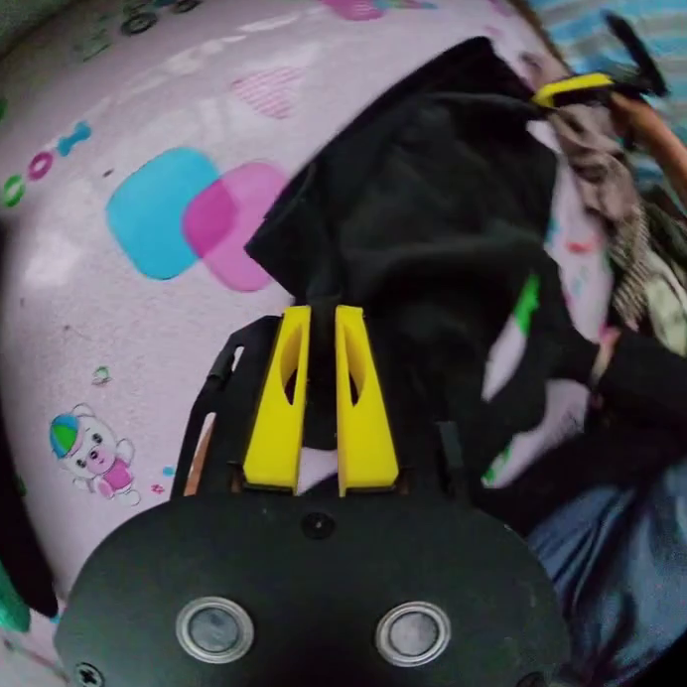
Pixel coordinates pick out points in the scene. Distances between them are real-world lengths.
distance between the spot at pixel (179, 105) and the spot at pixel (98, 362): 30.7 cm
camera depth of the spot at pixel (149, 238): 22.8 cm
sensor-to-spot at pixel (510, 359) distance: 43.5 cm
distance between the spot at pixel (67, 301) and the spot at pixel (510, 359): 62.8 cm
camera-to-spot at pixel (79, 280) distance: 20.5 cm
